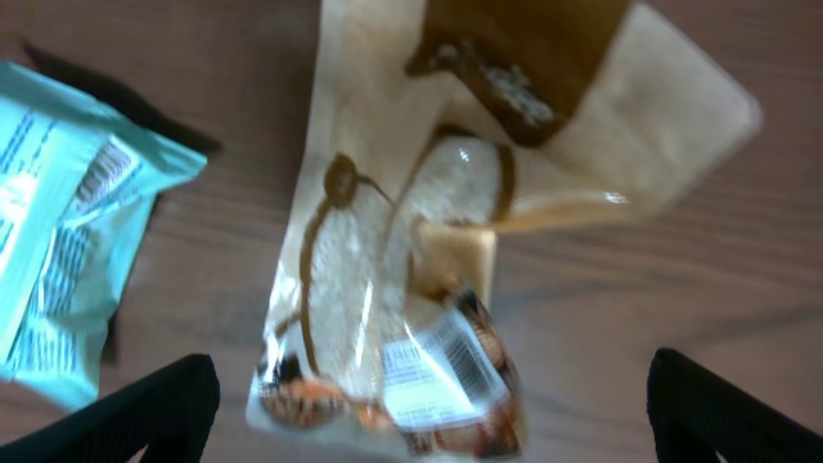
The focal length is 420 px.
Relative to the gripper's current aim, how far over and up or down is the wipes packet @ <90, 166>?
Left by 12 centimetres, up by 3 centimetres.

What is the remaining forward travel for the fingers to reach the wipes packet @ <90, 166>?
7 centimetres.

